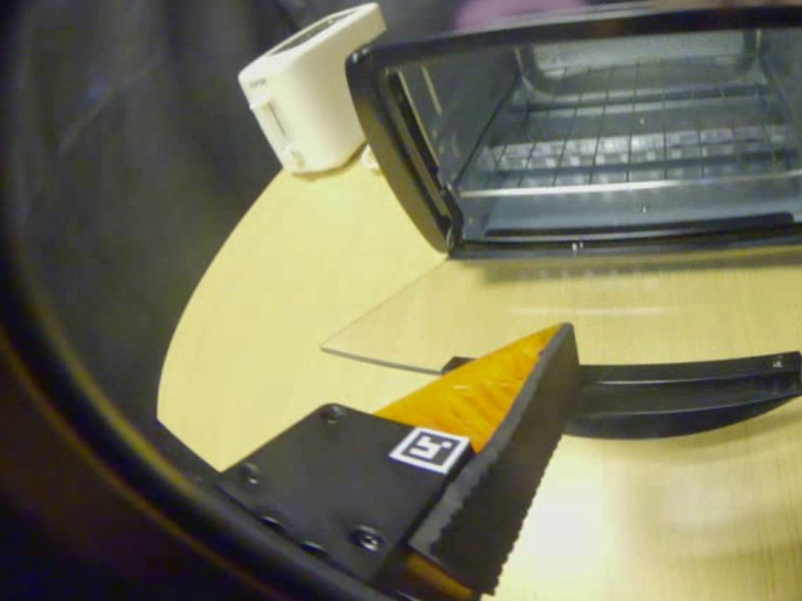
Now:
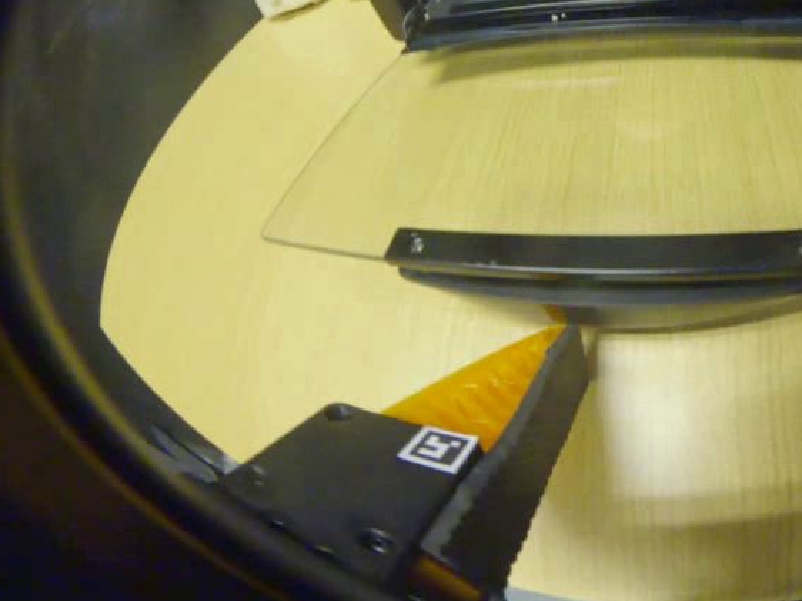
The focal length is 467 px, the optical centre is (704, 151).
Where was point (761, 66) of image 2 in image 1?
[744, 274]
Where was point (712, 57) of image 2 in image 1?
[704, 267]
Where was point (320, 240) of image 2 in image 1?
hidden
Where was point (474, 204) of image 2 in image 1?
hidden
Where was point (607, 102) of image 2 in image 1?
[622, 313]
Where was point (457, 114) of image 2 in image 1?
[498, 317]
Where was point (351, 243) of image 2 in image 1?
hidden
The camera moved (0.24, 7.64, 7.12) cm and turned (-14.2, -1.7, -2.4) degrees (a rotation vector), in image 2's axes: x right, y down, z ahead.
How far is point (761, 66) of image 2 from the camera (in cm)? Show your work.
Same point in image 1: (744, 274)
Lens distortion: too large to triangulate
Estimated depth ≈ 26.7 cm
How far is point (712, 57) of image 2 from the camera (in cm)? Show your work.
Same point in image 1: (704, 267)
Lens distortion: too large to triangulate
Estimated depth ≈ 27.2 cm
